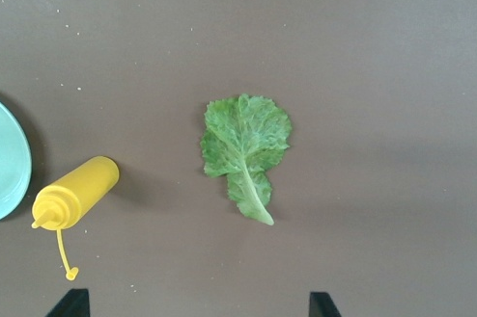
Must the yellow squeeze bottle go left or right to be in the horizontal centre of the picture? Right.
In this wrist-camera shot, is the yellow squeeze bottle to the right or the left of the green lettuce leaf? Left.
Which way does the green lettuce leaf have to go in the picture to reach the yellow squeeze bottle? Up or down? Down.
